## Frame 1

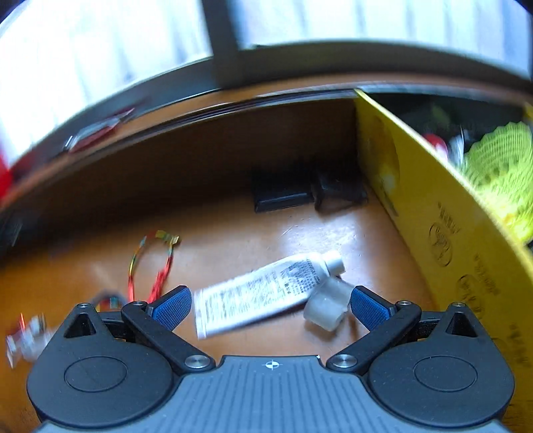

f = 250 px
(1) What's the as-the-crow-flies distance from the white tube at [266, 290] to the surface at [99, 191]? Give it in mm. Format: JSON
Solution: {"answer_mm": 258}
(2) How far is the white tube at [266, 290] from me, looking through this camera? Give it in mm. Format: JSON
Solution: {"answer_mm": 183}
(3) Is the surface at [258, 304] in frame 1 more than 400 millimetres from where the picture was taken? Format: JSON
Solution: {"answer": false}
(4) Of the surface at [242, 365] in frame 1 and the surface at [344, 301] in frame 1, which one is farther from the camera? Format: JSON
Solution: {"answer": "surface at [344, 301] in frame 1"}
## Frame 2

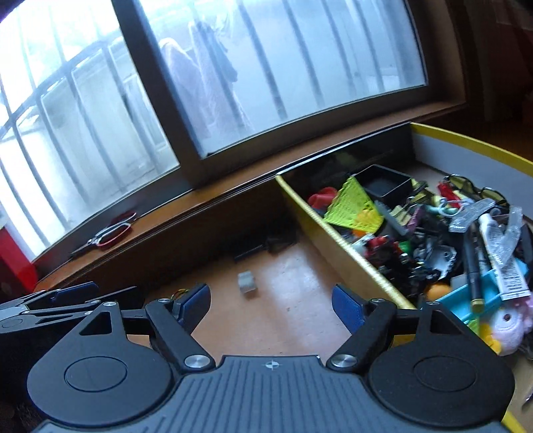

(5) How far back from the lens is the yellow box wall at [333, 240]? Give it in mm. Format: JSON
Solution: {"answer_mm": 246}
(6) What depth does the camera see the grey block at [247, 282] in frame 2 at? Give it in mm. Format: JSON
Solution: {"answer_mm": 339}
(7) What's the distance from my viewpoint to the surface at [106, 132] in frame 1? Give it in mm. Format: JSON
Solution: {"answer_mm": 261}
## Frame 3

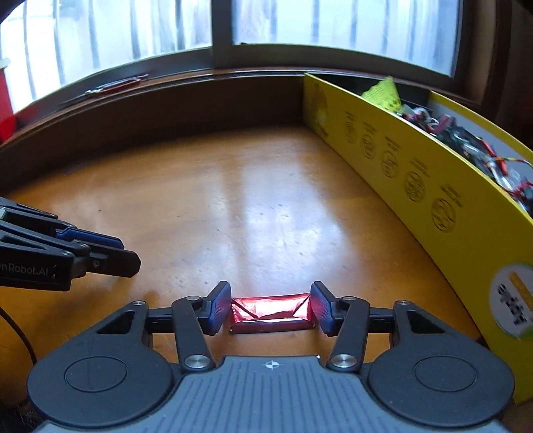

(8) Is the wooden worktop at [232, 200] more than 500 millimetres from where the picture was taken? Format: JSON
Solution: {"answer": false}
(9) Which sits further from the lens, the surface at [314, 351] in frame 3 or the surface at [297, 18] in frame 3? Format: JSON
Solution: {"answer": "surface at [297, 18] in frame 3"}
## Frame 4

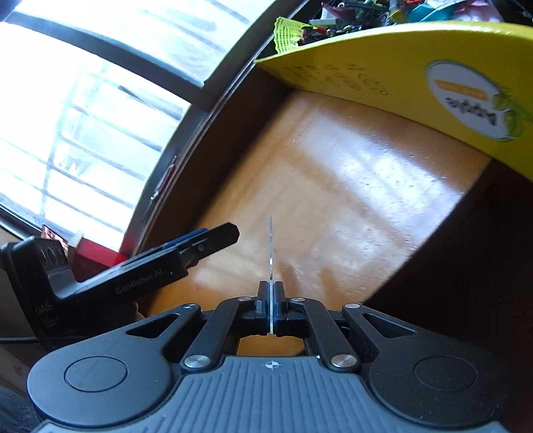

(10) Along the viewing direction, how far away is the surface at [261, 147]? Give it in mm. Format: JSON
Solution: {"answer_mm": 422}
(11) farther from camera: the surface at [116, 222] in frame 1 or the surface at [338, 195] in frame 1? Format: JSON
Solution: {"answer": "surface at [116, 222] in frame 1"}
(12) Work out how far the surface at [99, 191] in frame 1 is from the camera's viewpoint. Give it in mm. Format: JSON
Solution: {"answer_mm": 269}
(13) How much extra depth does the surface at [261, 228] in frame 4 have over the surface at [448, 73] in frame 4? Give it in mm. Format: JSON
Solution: {"answer_mm": 235}
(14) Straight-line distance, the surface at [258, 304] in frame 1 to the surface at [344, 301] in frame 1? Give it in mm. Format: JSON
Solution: {"answer_mm": 62}
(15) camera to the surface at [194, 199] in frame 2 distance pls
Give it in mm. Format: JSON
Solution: {"answer_mm": 445}
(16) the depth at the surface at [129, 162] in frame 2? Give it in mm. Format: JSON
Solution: {"answer_mm": 550}
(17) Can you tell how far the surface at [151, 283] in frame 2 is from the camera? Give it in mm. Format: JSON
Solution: {"answer_mm": 437}
